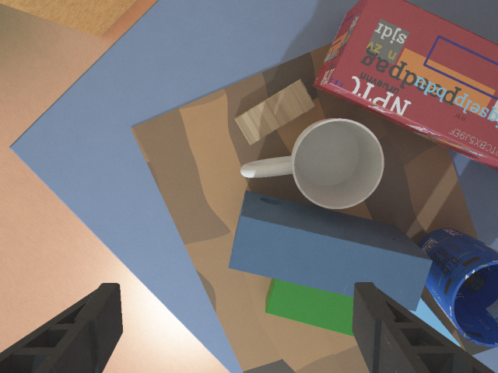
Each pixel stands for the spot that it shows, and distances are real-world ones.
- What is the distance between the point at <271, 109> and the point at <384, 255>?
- 15.6 centimetres
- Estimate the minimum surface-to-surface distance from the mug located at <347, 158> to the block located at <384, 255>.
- 1.4 centimetres
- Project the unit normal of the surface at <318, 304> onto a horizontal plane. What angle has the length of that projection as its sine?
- 0 deg
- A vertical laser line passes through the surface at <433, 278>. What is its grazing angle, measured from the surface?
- 3 deg
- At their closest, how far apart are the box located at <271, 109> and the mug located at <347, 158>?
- 1.2 centimetres
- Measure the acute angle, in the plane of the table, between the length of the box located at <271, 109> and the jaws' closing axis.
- 30 deg
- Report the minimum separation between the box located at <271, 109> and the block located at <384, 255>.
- 4.2 centimetres
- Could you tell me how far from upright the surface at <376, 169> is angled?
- 2 deg
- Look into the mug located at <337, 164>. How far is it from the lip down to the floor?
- 5.8 centimetres
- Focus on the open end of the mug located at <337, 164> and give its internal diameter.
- 6.8 centimetres
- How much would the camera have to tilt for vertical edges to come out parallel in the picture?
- 79 deg
